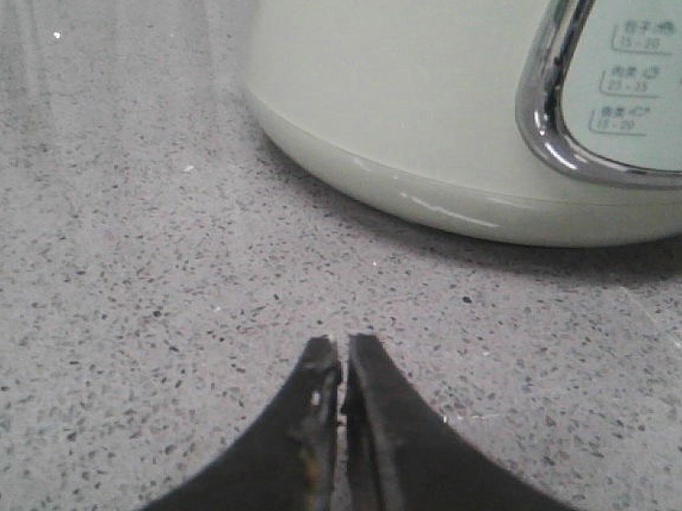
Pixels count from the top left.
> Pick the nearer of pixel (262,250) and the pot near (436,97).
the pot near (436,97)
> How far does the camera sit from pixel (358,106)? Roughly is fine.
about 198 mm
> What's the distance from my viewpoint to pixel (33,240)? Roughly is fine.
about 219 mm
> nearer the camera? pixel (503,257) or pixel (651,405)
pixel (651,405)
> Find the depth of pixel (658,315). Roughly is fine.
about 213 mm
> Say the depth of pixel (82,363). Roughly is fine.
about 175 mm
